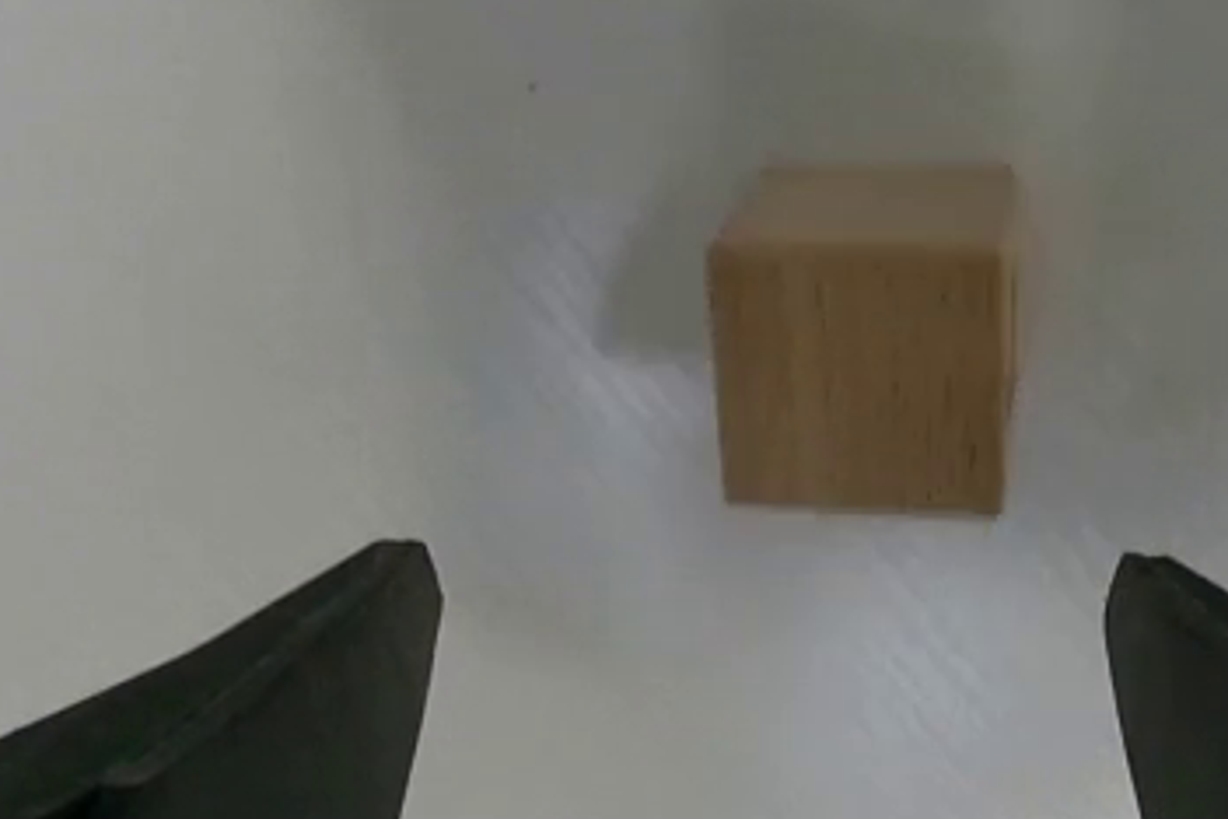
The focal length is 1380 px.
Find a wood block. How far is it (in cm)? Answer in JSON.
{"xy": [865, 285], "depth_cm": 13.5}
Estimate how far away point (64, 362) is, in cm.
19.0
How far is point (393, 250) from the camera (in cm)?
17.3
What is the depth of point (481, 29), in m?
0.159
